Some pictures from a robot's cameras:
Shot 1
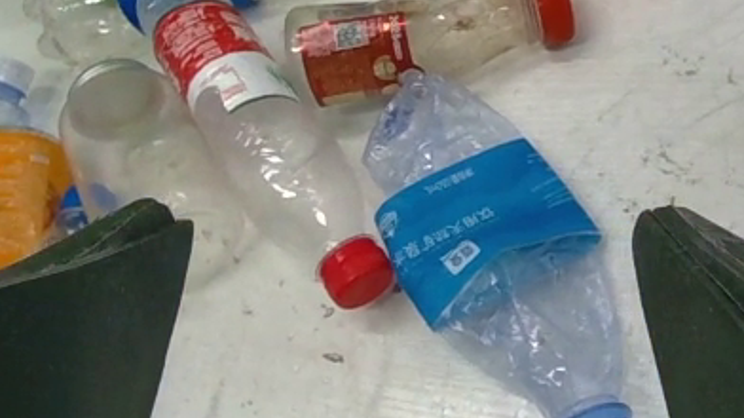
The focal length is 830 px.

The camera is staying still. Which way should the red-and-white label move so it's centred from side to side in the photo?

Right

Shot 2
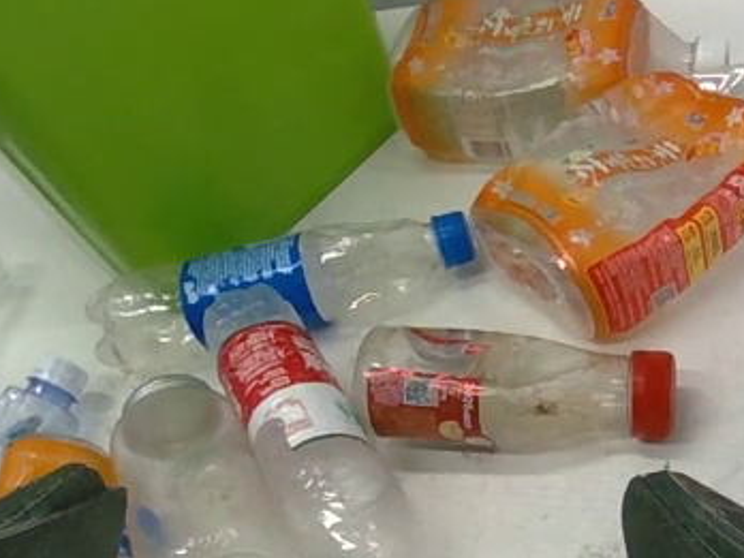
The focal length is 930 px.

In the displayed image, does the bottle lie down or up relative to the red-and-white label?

Down

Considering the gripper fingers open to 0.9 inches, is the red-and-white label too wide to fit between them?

Yep

